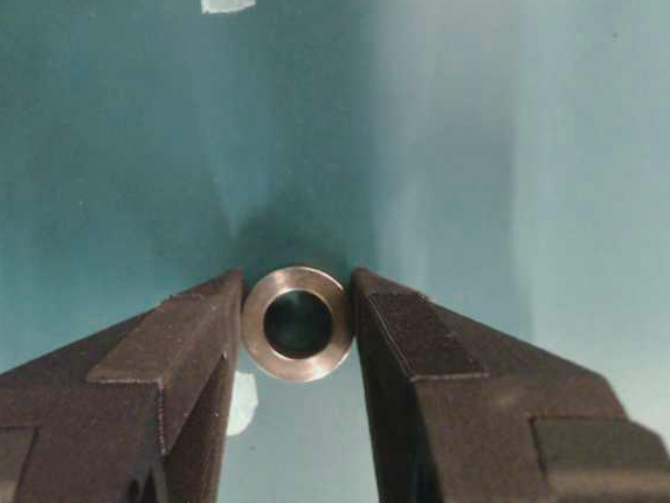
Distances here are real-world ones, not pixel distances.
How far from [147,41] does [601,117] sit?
9.2 cm

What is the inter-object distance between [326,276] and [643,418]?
7.5 cm

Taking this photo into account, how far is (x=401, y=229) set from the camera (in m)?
0.153

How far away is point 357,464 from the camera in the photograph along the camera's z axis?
0.161m

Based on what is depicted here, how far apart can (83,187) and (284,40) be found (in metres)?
0.049

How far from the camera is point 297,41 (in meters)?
0.146

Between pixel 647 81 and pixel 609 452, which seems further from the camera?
pixel 647 81

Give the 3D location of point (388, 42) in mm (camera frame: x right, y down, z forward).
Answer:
(11, -41, 147)

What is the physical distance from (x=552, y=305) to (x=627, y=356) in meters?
0.020

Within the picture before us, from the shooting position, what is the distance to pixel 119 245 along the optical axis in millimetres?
150

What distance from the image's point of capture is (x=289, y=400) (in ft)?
0.515

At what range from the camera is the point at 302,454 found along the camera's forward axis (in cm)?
15.9

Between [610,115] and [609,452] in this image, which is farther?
[610,115]

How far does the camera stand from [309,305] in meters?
0.165

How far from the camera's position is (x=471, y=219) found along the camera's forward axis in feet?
0.504

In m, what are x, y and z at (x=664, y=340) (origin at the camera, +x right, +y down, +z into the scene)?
(0.070, 0.019, 0.160)

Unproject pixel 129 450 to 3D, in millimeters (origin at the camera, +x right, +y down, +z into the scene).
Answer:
(-20, 19, 71)

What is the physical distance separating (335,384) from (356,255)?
0.028 m

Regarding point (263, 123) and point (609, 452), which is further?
point (263, 123)

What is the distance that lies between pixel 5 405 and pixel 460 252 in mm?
99

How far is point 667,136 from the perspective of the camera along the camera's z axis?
0.153 metres
